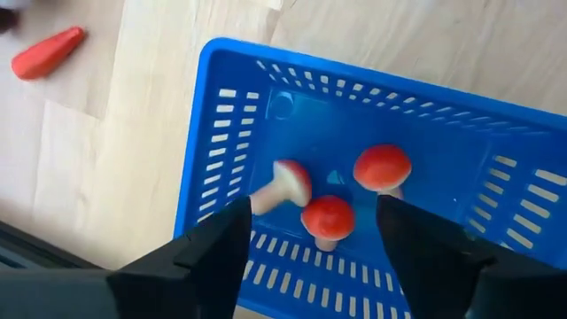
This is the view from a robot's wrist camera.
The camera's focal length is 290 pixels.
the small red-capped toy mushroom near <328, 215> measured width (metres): 0.026
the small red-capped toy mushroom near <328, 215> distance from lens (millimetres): 148
